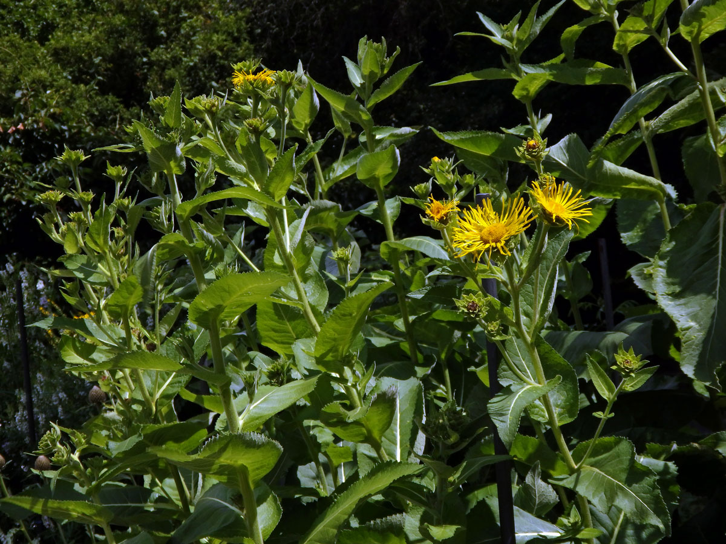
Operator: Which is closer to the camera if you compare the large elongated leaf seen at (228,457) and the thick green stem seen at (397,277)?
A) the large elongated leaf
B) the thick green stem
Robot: A) the large elongated leaf
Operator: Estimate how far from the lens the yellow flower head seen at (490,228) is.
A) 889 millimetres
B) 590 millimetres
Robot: A) 889 millimetres
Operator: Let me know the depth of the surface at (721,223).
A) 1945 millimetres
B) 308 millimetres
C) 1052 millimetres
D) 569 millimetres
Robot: C) 1052 millimetres
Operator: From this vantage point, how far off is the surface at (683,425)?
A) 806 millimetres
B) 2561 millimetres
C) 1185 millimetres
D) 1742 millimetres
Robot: C) 1185 millimetres
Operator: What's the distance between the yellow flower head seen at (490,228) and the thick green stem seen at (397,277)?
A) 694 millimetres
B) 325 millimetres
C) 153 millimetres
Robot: B) 325 millimetres
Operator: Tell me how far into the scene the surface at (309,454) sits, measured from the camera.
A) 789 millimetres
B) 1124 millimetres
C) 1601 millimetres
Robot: B) 1124 millimetres
